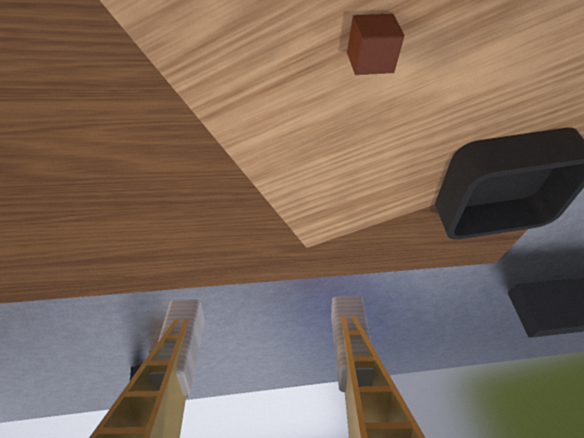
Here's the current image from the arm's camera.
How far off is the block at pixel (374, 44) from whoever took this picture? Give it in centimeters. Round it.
~26 cm
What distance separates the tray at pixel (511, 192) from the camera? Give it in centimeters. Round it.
~47 cm
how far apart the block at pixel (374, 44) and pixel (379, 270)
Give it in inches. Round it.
~15 in
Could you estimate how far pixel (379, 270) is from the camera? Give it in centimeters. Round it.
~59 cm
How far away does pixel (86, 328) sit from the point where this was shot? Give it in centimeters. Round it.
~257 cm
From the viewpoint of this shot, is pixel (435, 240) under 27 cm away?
no
